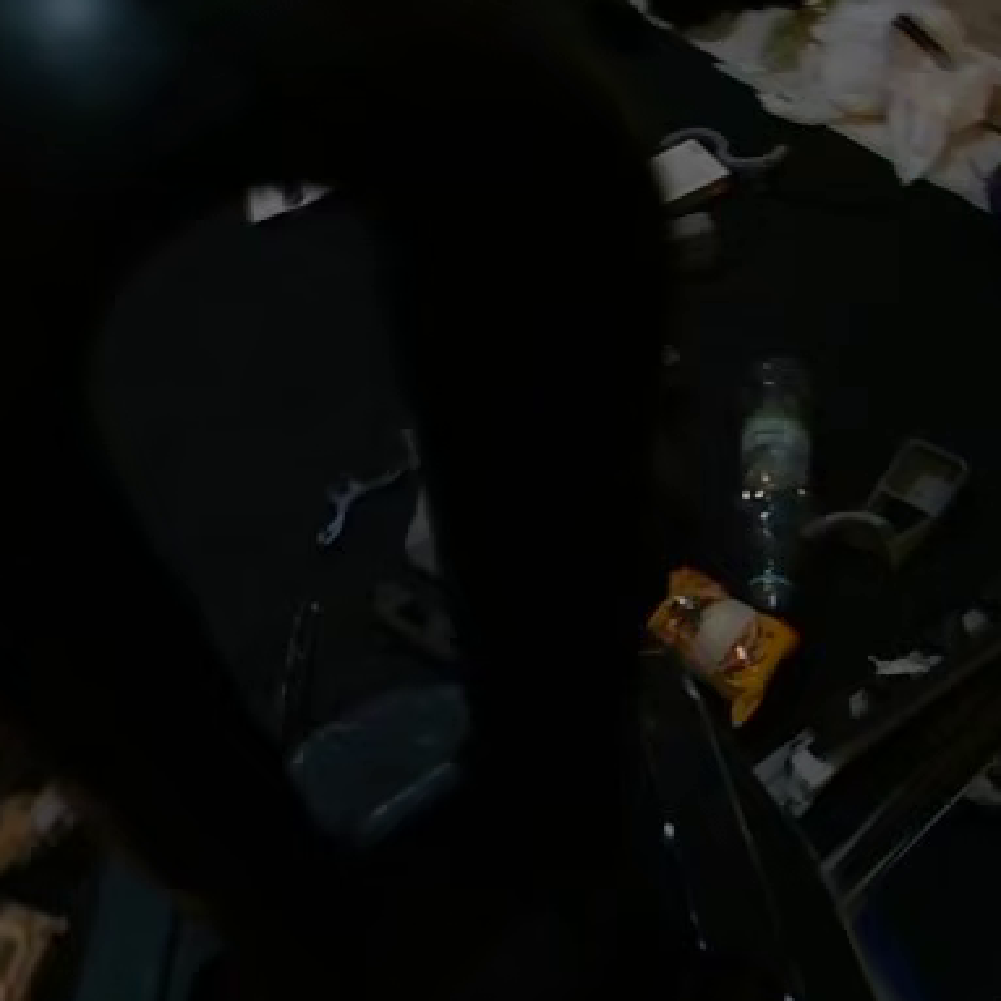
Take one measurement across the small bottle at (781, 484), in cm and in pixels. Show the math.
True size ≈ 4.6 cm
Opposite edges: (740, 484), (808, 484)
Size in pixels = 808 − 740 = 68 px
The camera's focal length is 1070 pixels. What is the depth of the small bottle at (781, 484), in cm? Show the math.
Distance = focal length × true size ÷ size in pixels = 1070 × 4.6 ÷ 68 = 72.4 cm
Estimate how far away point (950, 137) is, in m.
0.940
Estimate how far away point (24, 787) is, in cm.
83.6
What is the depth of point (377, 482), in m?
0.903
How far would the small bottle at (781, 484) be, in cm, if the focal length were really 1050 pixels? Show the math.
Distance = focal length × true size ÷ size in pixels = 1050 × 4.6 ÷ 68 = 71.0 cm
